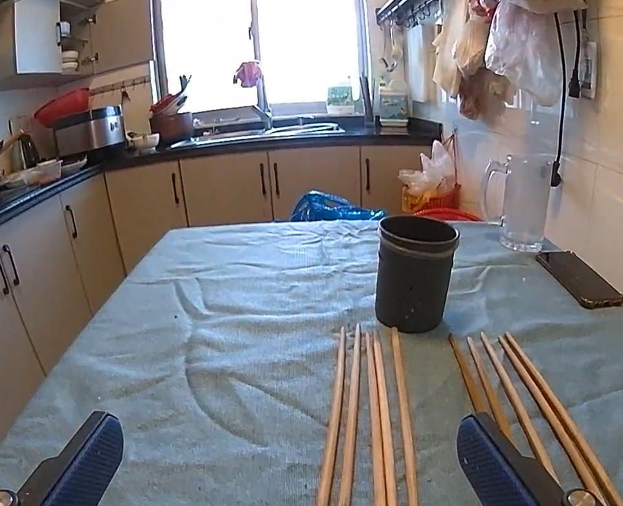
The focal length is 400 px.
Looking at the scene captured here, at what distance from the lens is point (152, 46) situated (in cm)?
182.9

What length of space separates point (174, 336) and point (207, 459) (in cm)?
17.4

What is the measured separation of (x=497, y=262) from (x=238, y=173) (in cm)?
122.4

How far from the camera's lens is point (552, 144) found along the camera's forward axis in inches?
30.29

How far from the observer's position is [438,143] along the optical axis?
1334mm

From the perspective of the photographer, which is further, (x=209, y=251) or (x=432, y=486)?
(x=209, y=251)

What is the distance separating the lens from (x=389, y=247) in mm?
369

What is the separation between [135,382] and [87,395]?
4.8cm

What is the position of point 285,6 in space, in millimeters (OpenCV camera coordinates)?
(-122, -1375, 1887)

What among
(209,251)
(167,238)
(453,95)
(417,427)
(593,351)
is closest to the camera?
(417,427)

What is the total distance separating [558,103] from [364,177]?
3.116ft

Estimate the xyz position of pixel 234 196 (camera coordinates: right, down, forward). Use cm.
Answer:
(-31.6, -23.8, 161.1)

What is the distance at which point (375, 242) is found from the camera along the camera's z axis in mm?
627

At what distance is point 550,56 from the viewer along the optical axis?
0.668 meters

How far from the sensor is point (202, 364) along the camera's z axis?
1.135ft

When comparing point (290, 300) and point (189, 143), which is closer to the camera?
point (290, 300)

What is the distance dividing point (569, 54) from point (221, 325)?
84.5 centimetres

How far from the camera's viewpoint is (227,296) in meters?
0.472

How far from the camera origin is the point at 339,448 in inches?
10.09

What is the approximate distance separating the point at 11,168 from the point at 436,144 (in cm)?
183.8

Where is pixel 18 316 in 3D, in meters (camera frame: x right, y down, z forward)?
(-0.869, 0.163, 0.929)

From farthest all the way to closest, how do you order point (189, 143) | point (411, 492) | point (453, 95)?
1. point (189, 143)
2. point (453, 95)
3. point (411, 492)

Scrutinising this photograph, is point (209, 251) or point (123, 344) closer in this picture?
point (123, 344)
